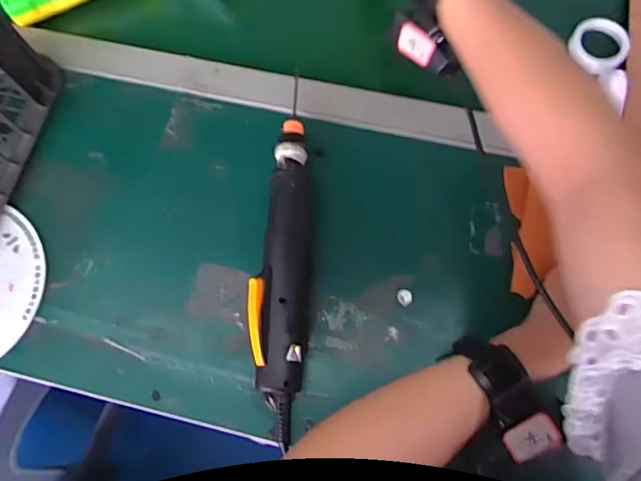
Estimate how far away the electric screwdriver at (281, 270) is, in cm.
44.3
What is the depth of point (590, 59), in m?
0.500
